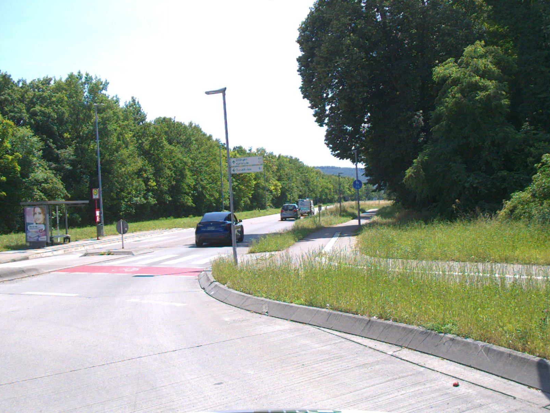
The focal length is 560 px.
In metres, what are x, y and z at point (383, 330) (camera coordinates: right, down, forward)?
(1.26, 1.37, 6.47)

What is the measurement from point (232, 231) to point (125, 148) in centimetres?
4126

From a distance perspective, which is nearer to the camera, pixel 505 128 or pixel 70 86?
pixel 505 128

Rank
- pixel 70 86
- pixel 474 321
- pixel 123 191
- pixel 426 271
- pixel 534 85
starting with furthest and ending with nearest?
pixel 123 191
pixel 70 86
pixel 534 85
pixel 426 271
pixel 474 321

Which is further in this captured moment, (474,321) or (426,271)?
(426,271)

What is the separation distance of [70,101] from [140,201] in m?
15.3

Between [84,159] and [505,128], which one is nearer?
[505,128]

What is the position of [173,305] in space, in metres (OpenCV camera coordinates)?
(-1.72, 1.60, 9.45)

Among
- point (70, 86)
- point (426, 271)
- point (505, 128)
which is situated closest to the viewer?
point (426, 271)

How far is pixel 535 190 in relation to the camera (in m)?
18.9

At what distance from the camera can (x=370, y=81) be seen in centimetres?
3810

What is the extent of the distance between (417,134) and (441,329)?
30.8m

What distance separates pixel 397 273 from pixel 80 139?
5375 centimetres

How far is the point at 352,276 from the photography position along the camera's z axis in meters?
9.07

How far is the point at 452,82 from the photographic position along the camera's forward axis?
29097mm

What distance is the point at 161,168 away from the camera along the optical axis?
7330 cm

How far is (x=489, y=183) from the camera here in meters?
26.1

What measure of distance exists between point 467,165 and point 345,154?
1044 cm

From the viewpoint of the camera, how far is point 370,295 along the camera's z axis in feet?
24.4

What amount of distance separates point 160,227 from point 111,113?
15496 millimetres

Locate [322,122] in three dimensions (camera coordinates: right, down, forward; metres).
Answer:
(3.25, -5.42, 37.71)

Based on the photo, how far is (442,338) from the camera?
5.78 m

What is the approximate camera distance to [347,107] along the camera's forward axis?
34208 mm
